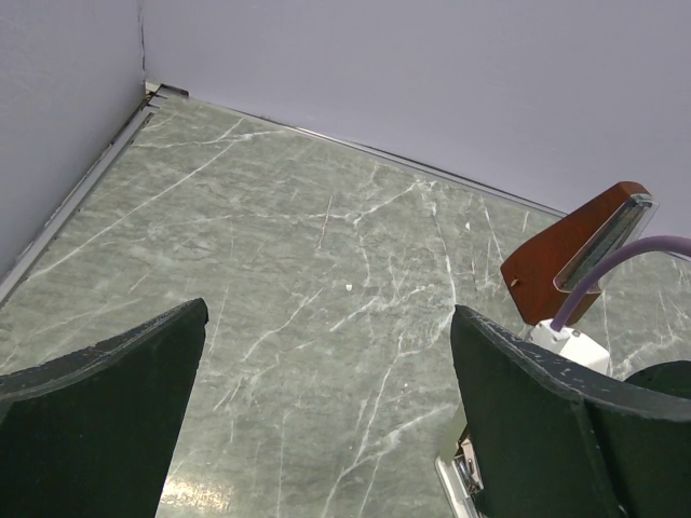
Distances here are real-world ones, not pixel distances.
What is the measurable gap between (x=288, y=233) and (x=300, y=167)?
13.5cm

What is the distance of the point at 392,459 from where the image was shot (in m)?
0.411

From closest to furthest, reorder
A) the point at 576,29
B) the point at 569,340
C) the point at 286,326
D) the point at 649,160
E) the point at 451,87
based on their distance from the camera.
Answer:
the point at 569,340 < the point at 286,326 < the point at 576,29 < the point at 451,87 < the point at 649,160

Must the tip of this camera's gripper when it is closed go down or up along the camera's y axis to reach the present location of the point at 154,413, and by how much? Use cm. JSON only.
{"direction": "down", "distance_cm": 2.2}

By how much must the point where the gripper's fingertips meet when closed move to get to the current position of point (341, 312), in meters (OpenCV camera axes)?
(0.003, 0.042, 0.350)

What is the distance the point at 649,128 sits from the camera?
648 mm

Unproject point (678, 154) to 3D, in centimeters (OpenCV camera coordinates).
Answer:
(53.9, -17.2, 67.4)

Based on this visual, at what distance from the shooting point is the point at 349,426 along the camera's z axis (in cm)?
41.9

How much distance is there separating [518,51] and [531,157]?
186 mm

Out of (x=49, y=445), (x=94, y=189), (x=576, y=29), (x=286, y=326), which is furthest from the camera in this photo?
(x=576, y=29)

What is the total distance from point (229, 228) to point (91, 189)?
170 mm

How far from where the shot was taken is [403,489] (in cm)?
39.7

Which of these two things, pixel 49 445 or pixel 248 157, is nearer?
pixel 49 445

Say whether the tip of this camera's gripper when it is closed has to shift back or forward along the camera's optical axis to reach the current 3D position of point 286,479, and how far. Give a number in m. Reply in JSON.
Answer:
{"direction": "forward", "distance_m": 0.224}

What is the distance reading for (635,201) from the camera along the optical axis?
46.3 centimetres

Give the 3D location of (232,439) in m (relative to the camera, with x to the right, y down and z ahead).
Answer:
(-0.101, 0.161, 0.380)

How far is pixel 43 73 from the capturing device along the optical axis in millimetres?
424

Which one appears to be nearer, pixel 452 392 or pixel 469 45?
pixel 452 392

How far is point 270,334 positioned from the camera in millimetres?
456

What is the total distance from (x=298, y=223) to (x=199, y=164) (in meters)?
0.162

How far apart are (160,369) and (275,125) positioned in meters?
0.623

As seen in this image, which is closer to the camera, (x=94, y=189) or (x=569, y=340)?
(x=569, y=340)

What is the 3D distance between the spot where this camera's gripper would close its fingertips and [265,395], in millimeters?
296

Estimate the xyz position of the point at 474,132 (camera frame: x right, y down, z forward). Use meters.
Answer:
(0.214, -0.213, 0.691)

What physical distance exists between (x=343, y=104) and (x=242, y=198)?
243 mm

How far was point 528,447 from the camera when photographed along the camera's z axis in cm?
8.6

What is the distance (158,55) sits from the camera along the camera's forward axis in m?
0.641
